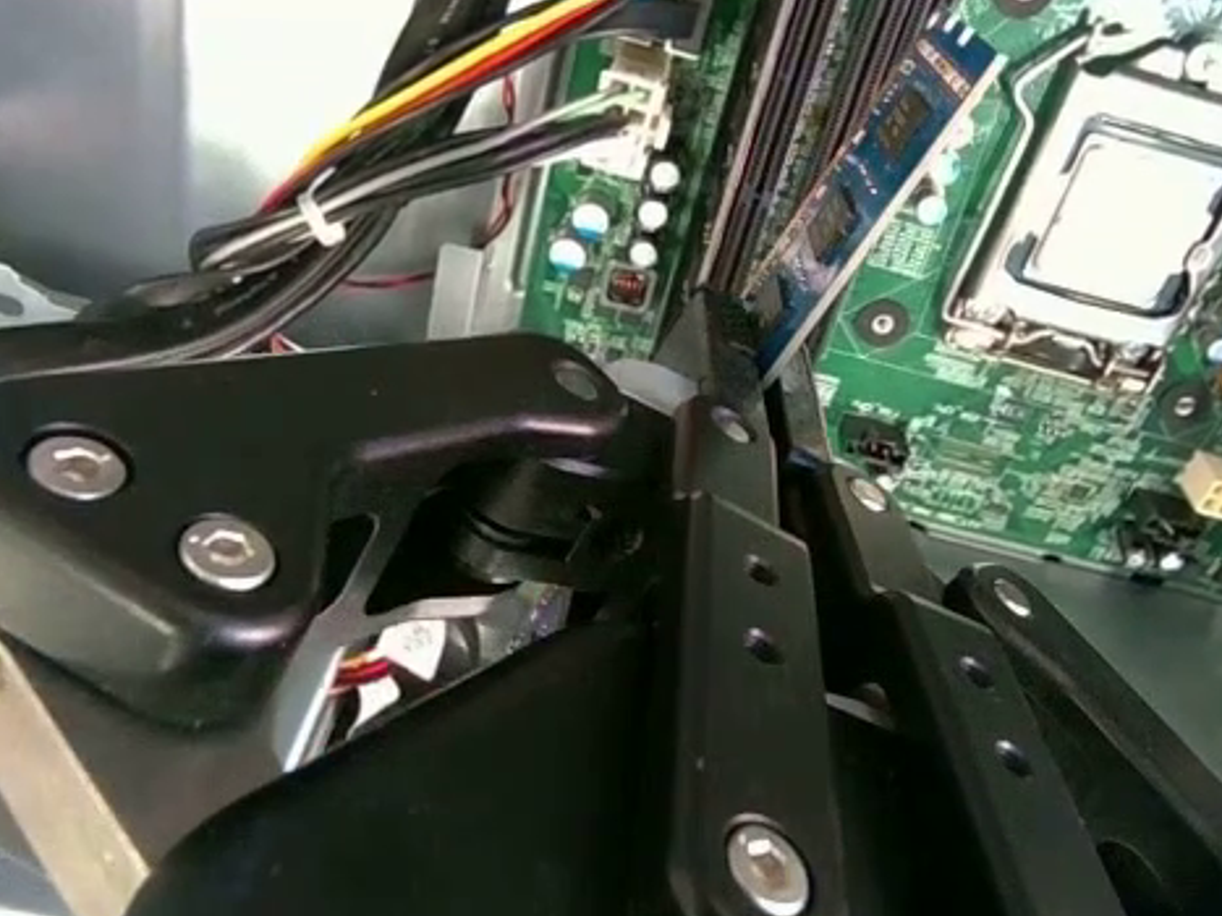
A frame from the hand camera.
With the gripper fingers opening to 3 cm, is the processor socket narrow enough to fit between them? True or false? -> False
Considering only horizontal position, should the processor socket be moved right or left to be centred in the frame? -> Left
